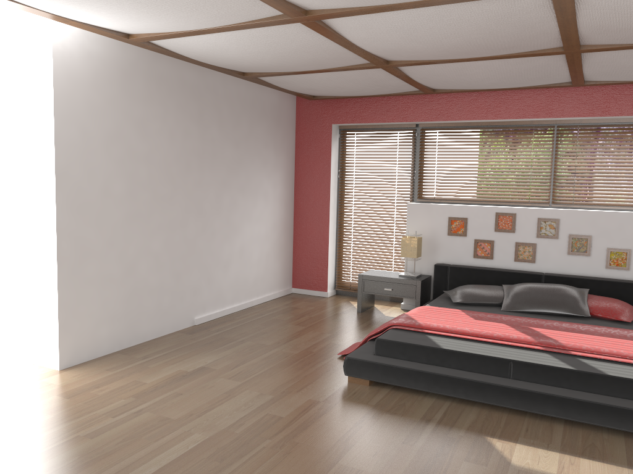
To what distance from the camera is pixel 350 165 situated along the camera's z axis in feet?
22.1

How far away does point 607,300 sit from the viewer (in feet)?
15.5

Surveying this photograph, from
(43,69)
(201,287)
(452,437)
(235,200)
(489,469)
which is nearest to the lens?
(489,469)

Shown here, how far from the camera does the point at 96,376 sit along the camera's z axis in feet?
12.7

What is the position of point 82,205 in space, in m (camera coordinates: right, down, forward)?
(-1.73, -0.23, 4.04)

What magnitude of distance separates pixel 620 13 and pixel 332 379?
287cm

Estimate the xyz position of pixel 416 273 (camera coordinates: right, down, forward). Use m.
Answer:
(1.11, 0.40, 6.11)

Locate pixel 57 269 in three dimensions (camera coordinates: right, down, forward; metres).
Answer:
(-1.84, 0.23, 3.89)

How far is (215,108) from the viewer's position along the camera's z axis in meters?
5.35

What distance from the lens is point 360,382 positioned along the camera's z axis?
3.83m

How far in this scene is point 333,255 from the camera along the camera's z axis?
22.4 feet

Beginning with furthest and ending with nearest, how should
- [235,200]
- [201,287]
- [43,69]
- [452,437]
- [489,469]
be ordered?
[235,200]
[201,287]
[43,69]
[452,437]
[489,469]

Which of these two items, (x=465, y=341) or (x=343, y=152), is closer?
(x=465, y=341)

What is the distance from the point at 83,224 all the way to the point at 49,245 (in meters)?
0.28

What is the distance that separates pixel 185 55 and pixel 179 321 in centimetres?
237

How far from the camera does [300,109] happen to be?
22.1ft

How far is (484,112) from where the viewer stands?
226 inches

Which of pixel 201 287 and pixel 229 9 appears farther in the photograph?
pixel 201 287

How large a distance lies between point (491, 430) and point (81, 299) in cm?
299

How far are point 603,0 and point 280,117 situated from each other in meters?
4.11

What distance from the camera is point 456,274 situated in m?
5.72

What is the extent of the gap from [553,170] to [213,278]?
12.0 feet

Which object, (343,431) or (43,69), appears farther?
(43,69)
